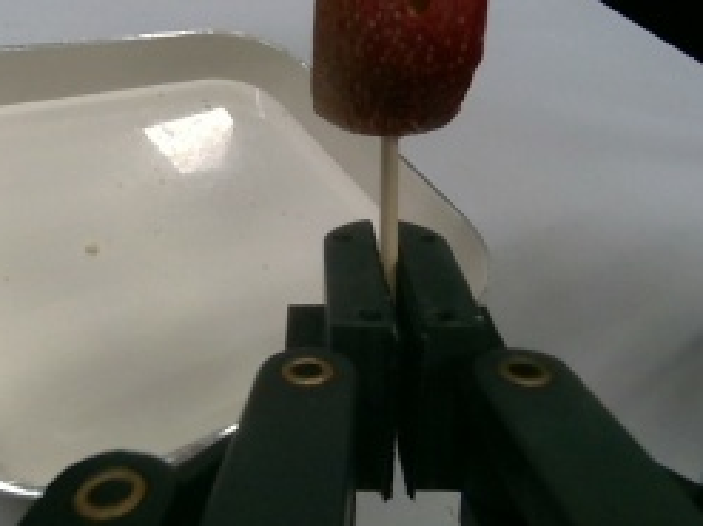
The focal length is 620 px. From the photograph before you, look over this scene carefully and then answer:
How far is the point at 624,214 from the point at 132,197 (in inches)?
7.77

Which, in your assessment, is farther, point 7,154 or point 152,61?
point 152,61

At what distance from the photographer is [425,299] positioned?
82mm

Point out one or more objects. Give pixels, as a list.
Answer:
- thin wooden skewer (388, 189)

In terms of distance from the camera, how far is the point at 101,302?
0.511ft

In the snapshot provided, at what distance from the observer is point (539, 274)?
220 millimetres

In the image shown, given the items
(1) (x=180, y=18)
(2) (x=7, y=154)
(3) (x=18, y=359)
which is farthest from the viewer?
(1) (x=180, y=18)

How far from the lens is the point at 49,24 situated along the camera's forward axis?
24.0 centimetres

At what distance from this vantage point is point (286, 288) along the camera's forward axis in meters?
0.178

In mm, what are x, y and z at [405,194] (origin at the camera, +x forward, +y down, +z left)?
(209, -23, -18)

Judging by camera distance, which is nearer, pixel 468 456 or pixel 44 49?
pixel 468 456

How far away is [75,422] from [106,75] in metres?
0.132

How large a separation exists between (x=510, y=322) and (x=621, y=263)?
68 millimetres

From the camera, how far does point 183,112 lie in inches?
8.67

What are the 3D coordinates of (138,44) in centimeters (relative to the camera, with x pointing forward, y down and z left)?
(21.6, -7.9, 7.7)

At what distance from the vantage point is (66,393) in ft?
0.451

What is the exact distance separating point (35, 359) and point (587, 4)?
0.455m

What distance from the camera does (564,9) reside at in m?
0.433
